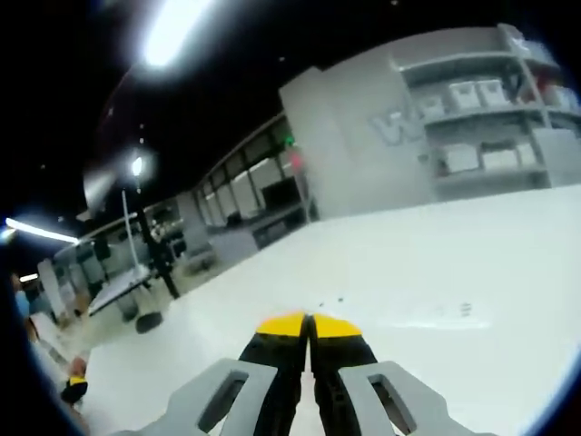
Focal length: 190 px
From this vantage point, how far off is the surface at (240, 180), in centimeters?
453.6
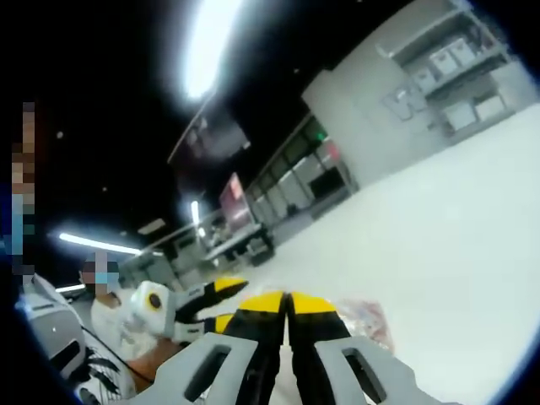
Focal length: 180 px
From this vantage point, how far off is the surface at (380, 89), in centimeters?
200.2
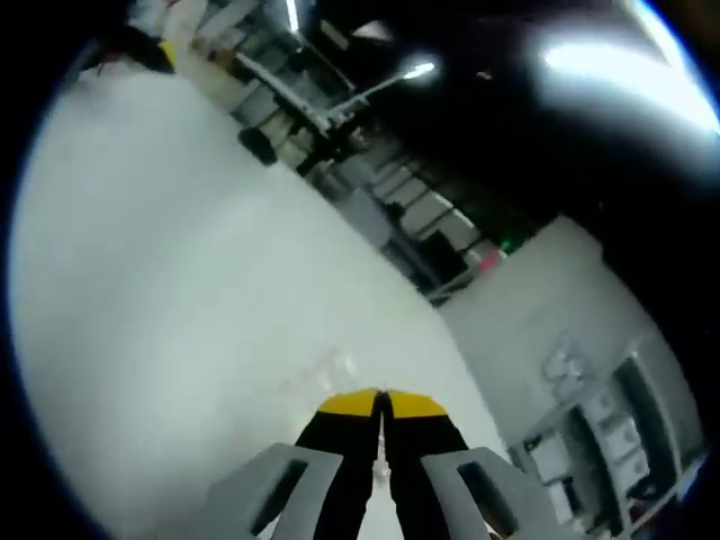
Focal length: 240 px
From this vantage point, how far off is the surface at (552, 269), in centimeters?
229.2
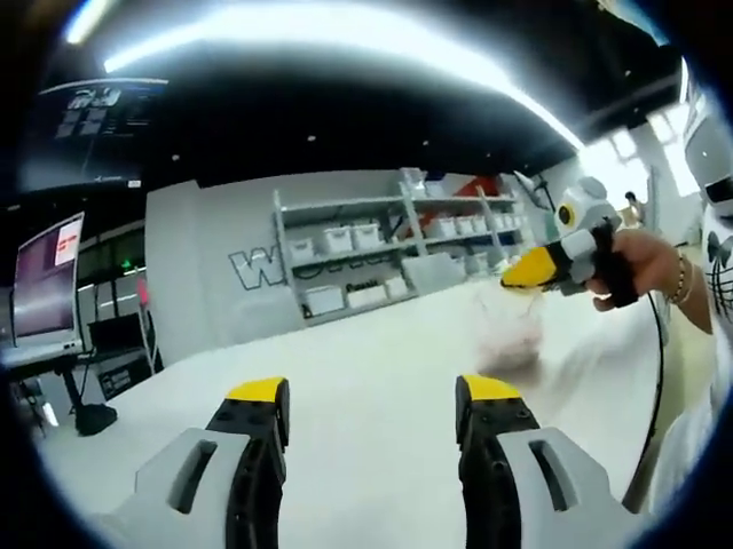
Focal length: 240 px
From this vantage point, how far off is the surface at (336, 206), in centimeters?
267.0
